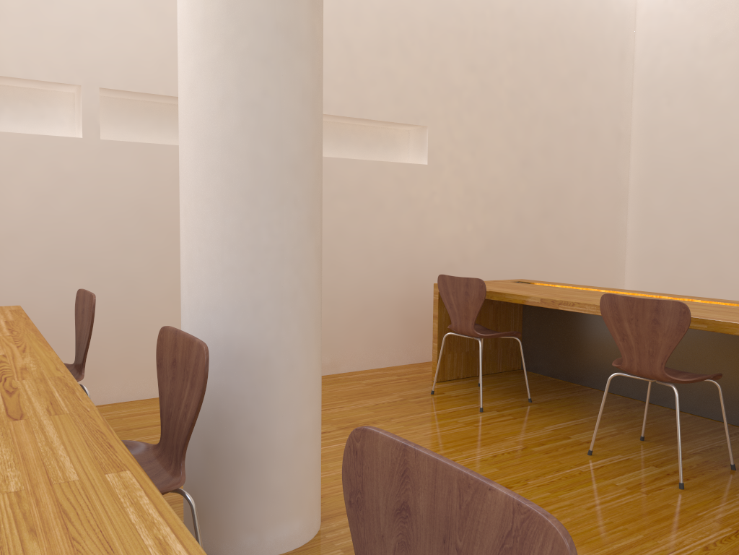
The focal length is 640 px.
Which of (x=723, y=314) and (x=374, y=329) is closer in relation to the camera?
(x=723, y=314)

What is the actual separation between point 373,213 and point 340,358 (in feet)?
3.19

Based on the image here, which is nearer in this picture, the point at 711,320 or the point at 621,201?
the point at 711,320

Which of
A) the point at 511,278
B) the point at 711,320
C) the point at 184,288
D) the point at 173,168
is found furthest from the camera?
the point at 511,278

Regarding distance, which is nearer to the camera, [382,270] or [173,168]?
[173,168]

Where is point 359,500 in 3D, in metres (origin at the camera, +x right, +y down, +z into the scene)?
(-0.01, 0.29, 0.83)

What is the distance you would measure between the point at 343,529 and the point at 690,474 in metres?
1.42

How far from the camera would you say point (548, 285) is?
3.95 meters

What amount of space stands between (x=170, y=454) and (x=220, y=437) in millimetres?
297

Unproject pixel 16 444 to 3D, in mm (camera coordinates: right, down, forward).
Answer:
(-558, 263, 1013)

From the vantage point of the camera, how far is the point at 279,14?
5.71 ft

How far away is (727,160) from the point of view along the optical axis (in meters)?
4.90

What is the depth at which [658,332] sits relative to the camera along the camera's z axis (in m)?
2.43

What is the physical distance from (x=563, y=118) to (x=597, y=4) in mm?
1018

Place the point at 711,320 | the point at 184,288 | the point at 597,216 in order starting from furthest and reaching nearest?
the point at 597,216
the point at 711,320
the point at 184,288

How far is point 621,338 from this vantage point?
258 centimetres

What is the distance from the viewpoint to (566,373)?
4.00 m

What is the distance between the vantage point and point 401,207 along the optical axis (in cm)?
432

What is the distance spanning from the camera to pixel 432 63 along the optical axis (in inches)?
172

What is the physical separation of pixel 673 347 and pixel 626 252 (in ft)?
11.5

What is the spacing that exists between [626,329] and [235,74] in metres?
1.78

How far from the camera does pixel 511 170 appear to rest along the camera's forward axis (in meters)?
4.85

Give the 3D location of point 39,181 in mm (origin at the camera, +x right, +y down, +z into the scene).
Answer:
(-1622, -470, 3143)
